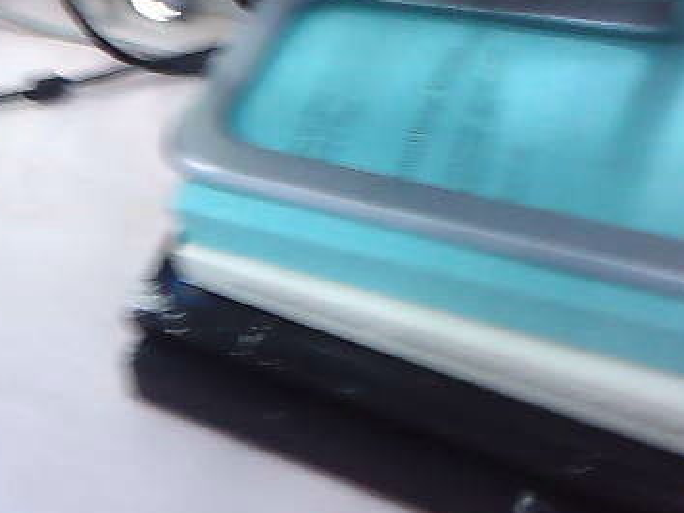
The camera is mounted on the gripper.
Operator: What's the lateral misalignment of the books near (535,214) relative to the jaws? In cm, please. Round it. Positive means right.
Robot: 10
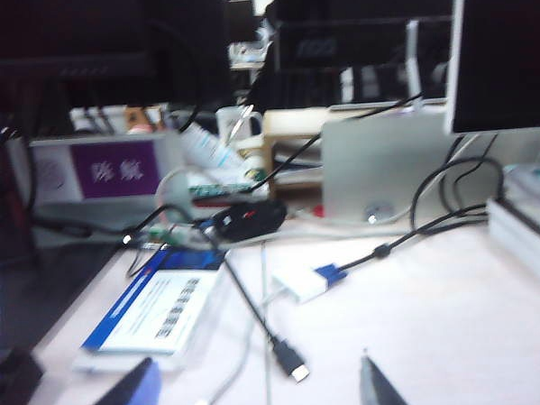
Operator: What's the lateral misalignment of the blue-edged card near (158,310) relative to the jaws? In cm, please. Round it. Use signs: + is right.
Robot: -13
